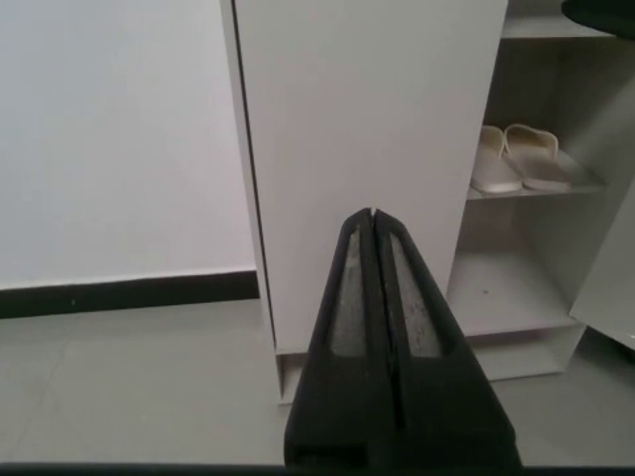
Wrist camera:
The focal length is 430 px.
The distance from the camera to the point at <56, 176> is 70.6 cm.
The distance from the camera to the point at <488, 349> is 76.1 cm.
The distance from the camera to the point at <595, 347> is 78.5 cm.
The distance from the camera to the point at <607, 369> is 75.2 cm.
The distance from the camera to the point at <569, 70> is 64.9 cm.
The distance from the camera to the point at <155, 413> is 70.9 cm.
